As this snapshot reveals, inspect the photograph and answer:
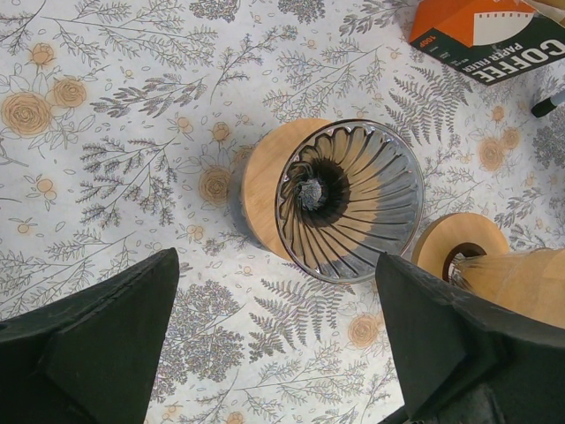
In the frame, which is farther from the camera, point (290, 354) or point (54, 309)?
point (290, 354)

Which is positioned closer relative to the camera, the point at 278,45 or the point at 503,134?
the point at 278,45

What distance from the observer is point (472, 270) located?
0.34 metres

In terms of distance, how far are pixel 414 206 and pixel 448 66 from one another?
304 mm

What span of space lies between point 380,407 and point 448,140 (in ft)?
1.12

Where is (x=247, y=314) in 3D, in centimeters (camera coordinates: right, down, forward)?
(-3.7, 10.9, 40.2)

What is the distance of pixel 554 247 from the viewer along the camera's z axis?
0.54m

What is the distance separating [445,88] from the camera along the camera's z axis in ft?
1.58

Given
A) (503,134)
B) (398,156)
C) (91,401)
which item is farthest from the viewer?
(503,134)

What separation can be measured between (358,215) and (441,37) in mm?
269

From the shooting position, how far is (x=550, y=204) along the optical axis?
0.54 meters

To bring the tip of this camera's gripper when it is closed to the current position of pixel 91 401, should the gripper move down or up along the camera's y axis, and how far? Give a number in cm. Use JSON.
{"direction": "down", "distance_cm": 2.1}

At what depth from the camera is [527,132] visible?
525 mm

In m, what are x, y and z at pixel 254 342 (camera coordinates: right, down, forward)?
(-0.030, 0.139, 0.404)

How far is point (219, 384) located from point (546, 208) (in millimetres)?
503

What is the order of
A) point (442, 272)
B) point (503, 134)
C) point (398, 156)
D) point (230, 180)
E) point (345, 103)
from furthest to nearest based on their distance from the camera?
point (503, 134) > point (345, 103) > point (230, 180) > point (442, 272) > point (398, 156)

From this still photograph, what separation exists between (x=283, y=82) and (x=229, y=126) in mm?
79

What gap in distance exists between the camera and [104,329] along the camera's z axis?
3.47 inches

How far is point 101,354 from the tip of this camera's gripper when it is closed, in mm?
75

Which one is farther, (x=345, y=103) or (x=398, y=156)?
(x=345, y=103)

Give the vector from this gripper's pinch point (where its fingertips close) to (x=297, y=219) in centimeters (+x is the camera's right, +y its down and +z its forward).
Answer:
(1.3, -1.4, 14.6)

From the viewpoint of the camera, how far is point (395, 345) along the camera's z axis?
0.413ft

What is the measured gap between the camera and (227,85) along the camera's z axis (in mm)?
395

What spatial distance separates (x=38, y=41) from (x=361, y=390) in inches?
19.40

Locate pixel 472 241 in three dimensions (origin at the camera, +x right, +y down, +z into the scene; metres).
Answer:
(0.189, 0.029, 0.375)

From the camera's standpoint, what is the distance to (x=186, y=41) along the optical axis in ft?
1.25

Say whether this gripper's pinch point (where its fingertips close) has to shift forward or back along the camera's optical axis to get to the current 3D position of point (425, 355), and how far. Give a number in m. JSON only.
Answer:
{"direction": "back", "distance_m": 0.049}
